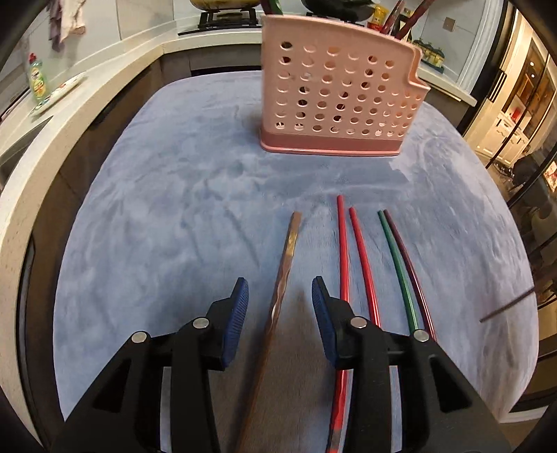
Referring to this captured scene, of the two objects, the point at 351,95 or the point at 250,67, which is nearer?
the point at 351,95

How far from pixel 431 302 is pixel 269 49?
0.256m

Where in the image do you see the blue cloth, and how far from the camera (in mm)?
(167,216), 173 mm

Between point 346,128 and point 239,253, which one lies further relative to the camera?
point 346,128

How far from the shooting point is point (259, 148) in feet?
0.734

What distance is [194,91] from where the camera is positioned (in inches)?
11.89

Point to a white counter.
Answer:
(53, 112)

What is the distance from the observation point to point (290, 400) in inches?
4.28

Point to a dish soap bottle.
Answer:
[38,80]

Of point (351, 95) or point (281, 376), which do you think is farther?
point (351, 95)

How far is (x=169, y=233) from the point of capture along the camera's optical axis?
0.165 metres

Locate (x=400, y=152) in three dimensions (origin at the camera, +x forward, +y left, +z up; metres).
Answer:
(0.245, -0.164, 0.099)

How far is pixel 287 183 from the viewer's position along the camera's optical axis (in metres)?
0.199

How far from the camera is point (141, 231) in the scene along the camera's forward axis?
0.164 meters

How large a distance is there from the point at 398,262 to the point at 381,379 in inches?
5.40

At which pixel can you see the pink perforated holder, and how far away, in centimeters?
[339,93], 16.5 centimeters

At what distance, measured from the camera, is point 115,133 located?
1.003 feet

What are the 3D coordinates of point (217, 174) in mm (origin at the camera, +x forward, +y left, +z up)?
(201, 60, 51)

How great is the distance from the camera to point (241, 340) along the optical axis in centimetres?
12.9

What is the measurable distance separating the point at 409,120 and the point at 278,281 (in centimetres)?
22.9

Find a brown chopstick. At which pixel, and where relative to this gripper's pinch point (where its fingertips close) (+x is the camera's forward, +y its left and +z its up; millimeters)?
[284,272], offset (26, -4, 1)

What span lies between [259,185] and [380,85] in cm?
15.6
